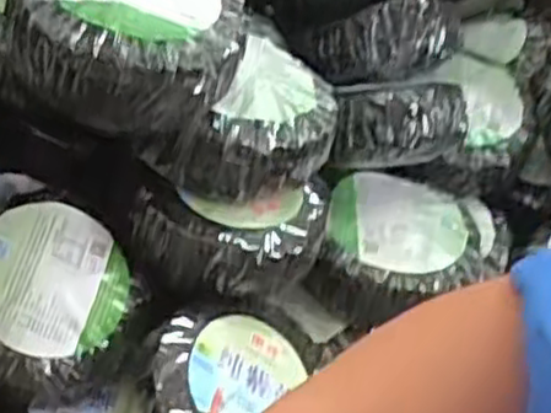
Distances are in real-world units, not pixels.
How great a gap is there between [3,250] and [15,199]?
0.07 m

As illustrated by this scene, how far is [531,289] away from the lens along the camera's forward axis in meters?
0.41

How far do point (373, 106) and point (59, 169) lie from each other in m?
0.33

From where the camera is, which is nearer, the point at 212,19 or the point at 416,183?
the point at 212,19

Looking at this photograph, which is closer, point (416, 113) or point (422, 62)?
point (416, 113)

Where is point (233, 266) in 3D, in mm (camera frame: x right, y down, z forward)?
(-38, 54, 805)

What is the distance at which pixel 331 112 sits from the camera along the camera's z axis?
0.87 meters

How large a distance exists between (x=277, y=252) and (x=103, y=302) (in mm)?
168

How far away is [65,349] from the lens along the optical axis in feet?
2.58

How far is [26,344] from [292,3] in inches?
22.35

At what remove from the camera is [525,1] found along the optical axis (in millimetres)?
1374

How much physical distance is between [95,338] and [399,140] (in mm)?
363

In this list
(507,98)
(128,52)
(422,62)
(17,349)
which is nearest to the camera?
(128,52)

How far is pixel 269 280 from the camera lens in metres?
0.84

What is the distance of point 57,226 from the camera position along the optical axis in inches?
32.49

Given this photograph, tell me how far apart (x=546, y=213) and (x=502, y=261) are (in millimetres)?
102

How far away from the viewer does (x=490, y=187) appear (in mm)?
1110

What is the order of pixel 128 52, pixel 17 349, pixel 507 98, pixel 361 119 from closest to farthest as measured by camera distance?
pixel 128 52
pixel 17 349
pixel 361 119
pixel 507 98

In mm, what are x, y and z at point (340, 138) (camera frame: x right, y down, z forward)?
(65, -68, 908)

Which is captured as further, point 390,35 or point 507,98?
point 507,98

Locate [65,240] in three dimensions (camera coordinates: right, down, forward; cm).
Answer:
(-19.6, 3.1, 82.3)

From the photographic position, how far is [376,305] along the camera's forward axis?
3.038 feet

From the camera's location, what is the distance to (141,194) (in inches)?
32.73
